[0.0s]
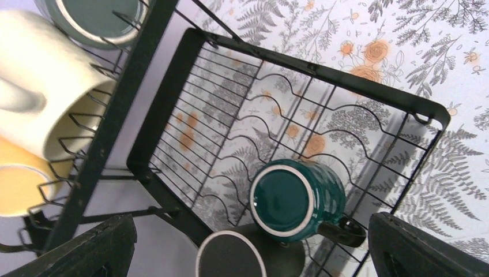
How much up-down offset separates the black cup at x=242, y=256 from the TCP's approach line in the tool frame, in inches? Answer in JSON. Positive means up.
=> {"up_in": -5}
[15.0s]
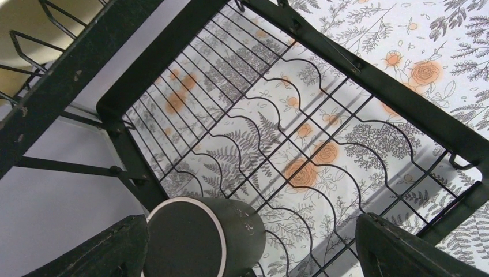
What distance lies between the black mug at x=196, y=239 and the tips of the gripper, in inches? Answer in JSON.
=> {"value_in": 4}
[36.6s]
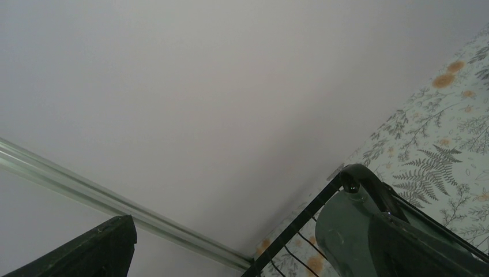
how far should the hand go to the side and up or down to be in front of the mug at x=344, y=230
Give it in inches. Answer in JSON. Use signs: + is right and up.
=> {"right_in": 3, "up_in": -4}
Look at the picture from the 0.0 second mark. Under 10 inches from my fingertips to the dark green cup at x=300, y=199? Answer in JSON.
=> {"value": true}
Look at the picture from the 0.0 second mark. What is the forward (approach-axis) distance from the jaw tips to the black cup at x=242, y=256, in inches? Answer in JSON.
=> {"value_in": 4}
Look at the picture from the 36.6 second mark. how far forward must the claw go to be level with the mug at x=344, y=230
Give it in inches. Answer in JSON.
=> {"value_in": 4}
